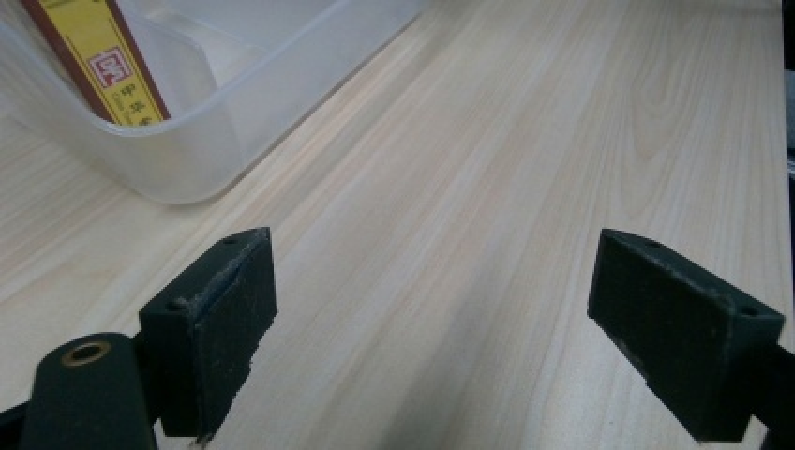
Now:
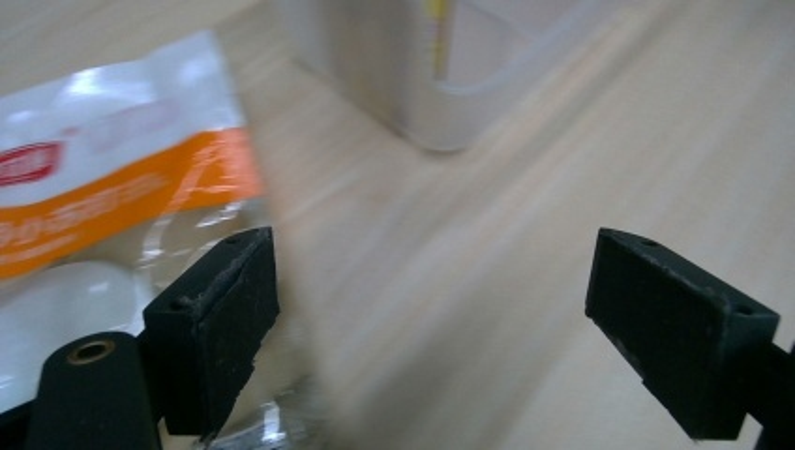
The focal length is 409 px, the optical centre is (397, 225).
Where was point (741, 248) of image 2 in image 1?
[521, 258]
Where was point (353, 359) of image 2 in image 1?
out of view
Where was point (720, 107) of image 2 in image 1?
[495, 117]
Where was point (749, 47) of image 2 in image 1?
[516, 60]
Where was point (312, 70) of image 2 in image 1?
[34, 125]
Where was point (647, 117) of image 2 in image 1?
[425, 134]
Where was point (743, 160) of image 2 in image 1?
[518, 166]
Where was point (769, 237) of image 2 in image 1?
[546, 241]
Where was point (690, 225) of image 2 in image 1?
[471, 243]
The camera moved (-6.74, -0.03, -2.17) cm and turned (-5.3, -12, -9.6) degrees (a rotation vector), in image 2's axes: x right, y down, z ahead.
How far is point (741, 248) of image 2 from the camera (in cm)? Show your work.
Match in image 1: (521, 258)
Lens distortion: small
With the camera's turn undone = (521, 258) rotated by (5.3, 12, 9.6) degrees = (616, 251)
Parallax in x = 616 - 741 = -125 px
Pixels from centre = 616 - 397 = 219 px
Depth = (focal length * move right - pixels from centre * move ahead) / parallax = (409 * (-6.74) - 219 * (-2.17)) / (-125) = (-2756.66 - (-475.23)) / (-125) = -2281.43 / (-125) = 18.3 cm
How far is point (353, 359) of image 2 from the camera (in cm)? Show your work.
Match in image 1: out of view, so can't triangulate
Depth: about 16.0 cm
